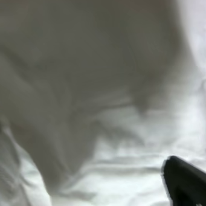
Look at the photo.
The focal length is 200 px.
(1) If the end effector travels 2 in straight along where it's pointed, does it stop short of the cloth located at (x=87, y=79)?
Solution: no
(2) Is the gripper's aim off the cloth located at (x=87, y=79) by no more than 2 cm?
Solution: no
